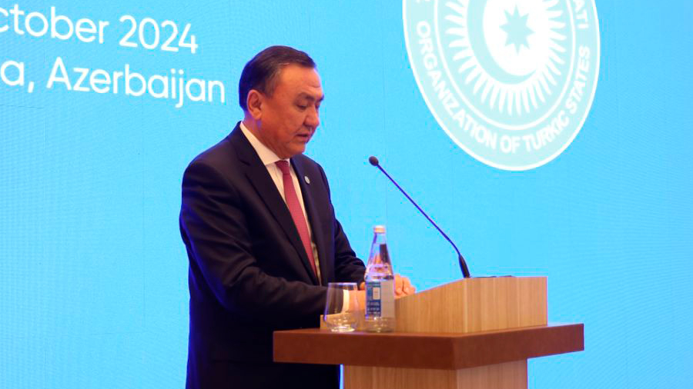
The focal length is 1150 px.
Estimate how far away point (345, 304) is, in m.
2.316
